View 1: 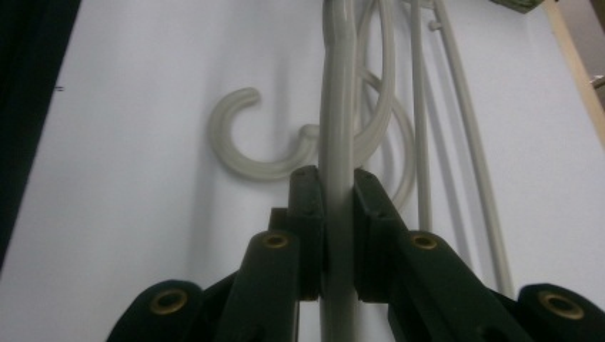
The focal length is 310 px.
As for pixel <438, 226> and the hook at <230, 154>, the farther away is pixel <438, 226>.
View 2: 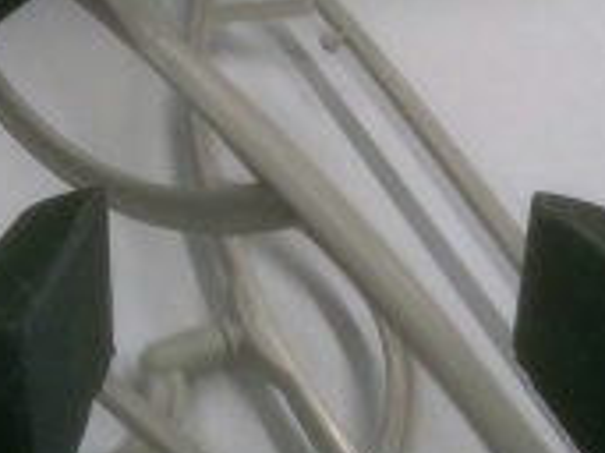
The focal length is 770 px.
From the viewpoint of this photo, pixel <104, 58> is 31.6cm away.
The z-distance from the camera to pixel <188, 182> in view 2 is 28.6cm.
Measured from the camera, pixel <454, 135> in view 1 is 26.2cm away.
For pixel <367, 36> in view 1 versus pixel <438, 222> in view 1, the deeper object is pixel <367, 36> in view 1.
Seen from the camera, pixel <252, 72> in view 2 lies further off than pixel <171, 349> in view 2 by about 11.2cm.
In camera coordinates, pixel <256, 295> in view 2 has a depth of 24.8cm.
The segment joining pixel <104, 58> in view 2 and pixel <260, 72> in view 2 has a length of 6.8cm.
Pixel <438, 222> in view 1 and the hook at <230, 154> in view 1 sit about 15.4cm from each other.
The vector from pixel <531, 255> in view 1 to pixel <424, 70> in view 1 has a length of 17.8cm.
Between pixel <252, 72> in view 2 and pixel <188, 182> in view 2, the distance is 7.4cm.
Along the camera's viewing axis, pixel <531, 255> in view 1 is 24.8cm out.
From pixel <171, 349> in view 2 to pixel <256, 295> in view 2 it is 3.7cm.
